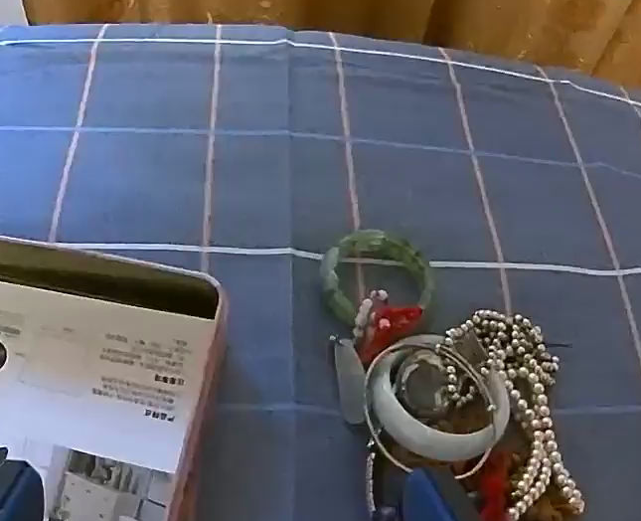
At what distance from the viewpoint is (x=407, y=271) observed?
357 millimetres

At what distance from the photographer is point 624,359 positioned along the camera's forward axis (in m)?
0.34

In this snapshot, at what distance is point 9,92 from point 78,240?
146 mm

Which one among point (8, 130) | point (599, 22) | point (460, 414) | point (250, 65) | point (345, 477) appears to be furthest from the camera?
point (599, 22)

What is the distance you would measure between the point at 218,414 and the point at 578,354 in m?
0.21

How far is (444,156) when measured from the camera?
0.41m

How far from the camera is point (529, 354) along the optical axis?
325 millimetres

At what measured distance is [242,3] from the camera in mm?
762

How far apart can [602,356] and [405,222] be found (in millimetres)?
148

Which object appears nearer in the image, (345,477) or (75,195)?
(345,477)

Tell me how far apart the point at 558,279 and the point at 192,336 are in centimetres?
22.8

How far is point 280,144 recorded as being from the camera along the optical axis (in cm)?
39.2

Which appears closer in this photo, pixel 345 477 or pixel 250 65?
pixel 345 477

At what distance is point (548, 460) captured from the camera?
289 millimetres

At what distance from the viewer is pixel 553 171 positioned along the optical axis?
421 mm

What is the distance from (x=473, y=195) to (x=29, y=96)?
0.31 meters

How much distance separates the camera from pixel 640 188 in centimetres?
43.2

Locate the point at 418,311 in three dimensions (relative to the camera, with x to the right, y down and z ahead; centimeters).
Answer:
(5.2, 2.6, 31.6)

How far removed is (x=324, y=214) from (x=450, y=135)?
0.12 m

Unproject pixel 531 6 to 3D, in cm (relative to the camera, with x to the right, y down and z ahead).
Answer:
(30.6, -35.6, 77.6)

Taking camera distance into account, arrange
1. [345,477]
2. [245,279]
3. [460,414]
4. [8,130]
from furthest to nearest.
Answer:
[8,130]
[245,279]
[460,414]
[345,477]

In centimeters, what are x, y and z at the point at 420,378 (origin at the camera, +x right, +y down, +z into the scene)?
(5.4, 6.1, 31.5)

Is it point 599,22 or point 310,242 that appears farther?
point 599,22
